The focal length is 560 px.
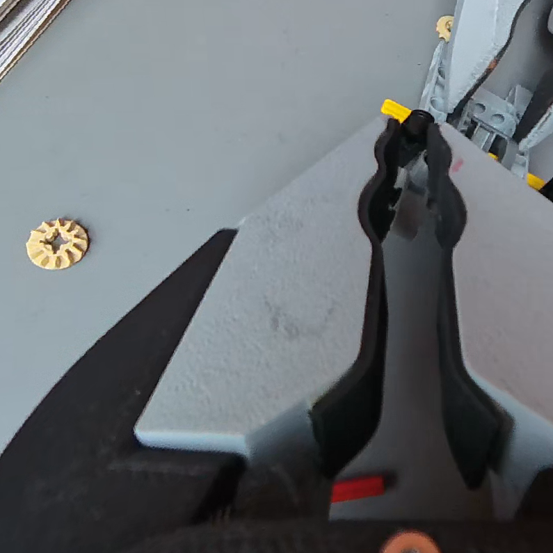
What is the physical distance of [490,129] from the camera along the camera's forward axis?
0.164m

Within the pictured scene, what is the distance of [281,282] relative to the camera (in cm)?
8.9

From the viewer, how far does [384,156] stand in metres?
0.113

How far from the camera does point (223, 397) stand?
0.249ft

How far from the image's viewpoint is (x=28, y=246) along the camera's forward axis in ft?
0.510

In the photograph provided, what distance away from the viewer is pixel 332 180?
0.348 feet

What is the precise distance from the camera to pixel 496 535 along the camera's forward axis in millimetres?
54
